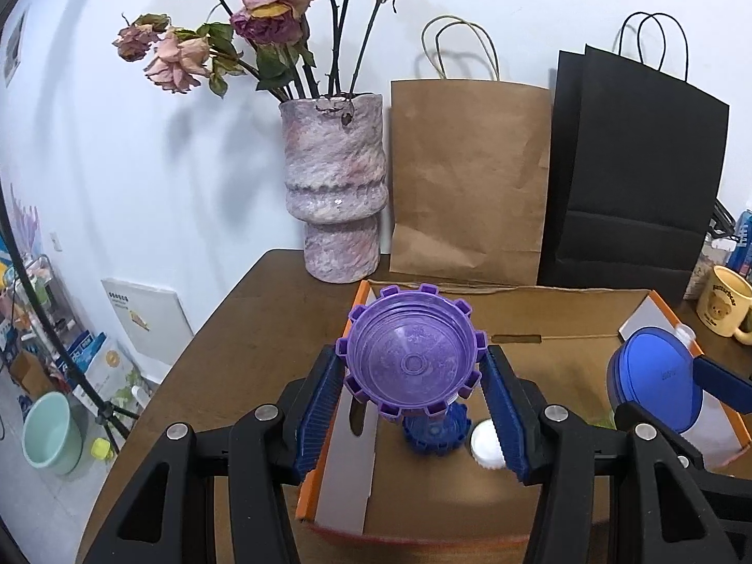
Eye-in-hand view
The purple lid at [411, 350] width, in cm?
Around 5.2 cm, I'd say.
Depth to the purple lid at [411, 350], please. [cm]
Its depth is about 11.6 cm.
